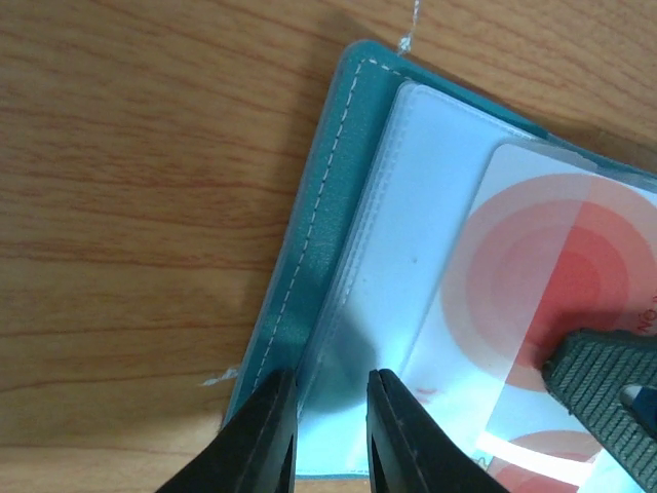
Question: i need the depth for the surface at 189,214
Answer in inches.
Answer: 3.1 in.

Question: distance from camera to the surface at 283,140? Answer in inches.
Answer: 3.2 in.

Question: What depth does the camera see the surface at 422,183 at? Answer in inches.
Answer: 3.4 in.

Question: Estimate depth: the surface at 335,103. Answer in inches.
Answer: 3.2 in.

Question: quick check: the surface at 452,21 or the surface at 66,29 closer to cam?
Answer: The surface at 66,29.

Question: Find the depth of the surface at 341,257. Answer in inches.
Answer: 3.5 in.

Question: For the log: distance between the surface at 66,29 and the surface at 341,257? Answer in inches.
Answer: 2.5 in.

